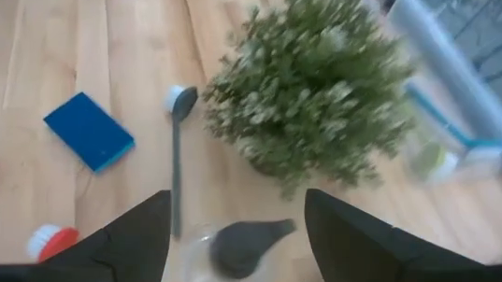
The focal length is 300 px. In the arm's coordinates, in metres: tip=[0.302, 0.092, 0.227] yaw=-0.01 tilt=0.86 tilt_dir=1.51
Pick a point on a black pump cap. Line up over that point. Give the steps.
Black pump cap: pixel (245, 240)
Going straight down, the gripper lands at: (226, 238)
Error right in the picture ≈ 0.009 m
Error up in the picture ≈ -0.002 m
Picture right, in the arm's axes = (cos(yaw), sin(yaw)) = (cos(-0.01), sin(-0.01)) = (1.000, -0.010)
Picture up, in the arm's axes = (-sin(yaw), cos(yaw)) = (0.010, 1.000)
Move = error right × picture right + error up × picture up = 0.009 × (1.000, -0.010) + (-0.002) × (0.010, 1.000) = (0.009, -0.002) m
New position = tip + move = (0.302, 0.092) + (0.009, -0.002) = (0.311, 0.090) m
Distance to move = √(0.009² + (-0.002)²) = 0.009 m
Lined up before the move (within 0.02 m)? 0.009 < 0.02, so yes
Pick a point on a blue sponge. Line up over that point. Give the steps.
Blue sponge: pixel (93, 134)
Going straight down, the gripper lands at: (226, 238)
Error right in the picture ≈ -0.147 m
Error up in the picture ≈ 0.162 m
Picture right, in the arm's axes = (cos(yaw), sin(yaw)) = (cos(-0.01), sin(-0.01)) = (1.000, -0.010)
Picture up, in the arm's axes = (-sin(yaw), cos(yaw)) = (0.010, 1.000)
Move = error right × picture right + error up × picture up = -0.147 × (1.000, -0.010) + 0.162 × (0.010, 1.000) = (-0.145, 0.163) m
New position = tip + move = (0.302, 0.092) + (-0.145, 0.163) = (0.157, 0.255) m
Distance to move = √((-0.145)² + 0.163²) = 0.218 m
Lined up before the move (within 0.02 m)? 0.218 ≥ 0.02, so no
